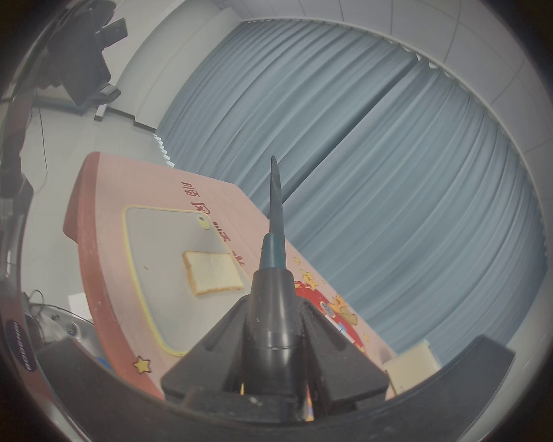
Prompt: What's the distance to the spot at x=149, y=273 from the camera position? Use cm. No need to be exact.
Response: Approx. 16 cm.

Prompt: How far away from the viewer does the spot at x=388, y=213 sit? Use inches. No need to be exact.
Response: Approx. 34 in.

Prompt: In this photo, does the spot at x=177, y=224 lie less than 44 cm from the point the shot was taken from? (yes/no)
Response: Yes.

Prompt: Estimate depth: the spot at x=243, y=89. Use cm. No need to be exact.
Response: Approx. 131 cm.

